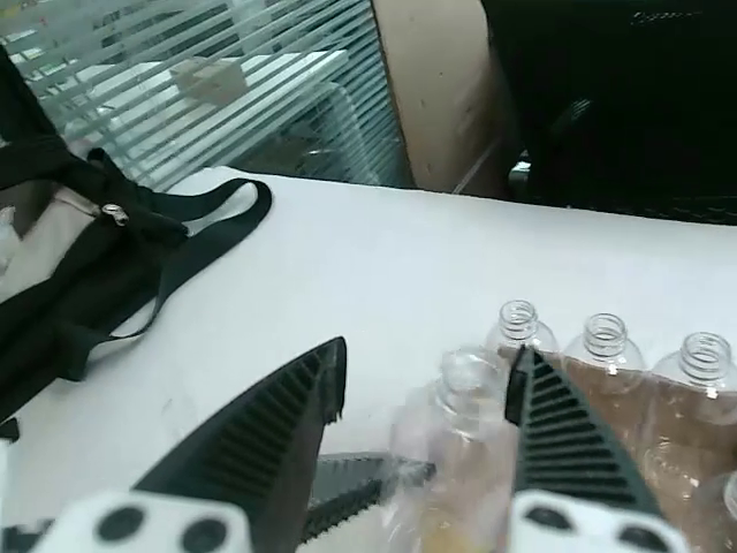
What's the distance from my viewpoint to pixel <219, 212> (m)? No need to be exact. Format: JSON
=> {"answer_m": 0.63}
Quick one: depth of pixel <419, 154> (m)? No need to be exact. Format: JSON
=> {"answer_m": 1.28}
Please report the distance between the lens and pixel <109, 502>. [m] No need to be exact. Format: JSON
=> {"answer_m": 0.07}
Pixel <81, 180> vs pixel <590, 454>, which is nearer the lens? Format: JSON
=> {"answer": "pixel <590, 454>"}
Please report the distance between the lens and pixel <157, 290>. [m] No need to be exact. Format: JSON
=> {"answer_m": 0.53}
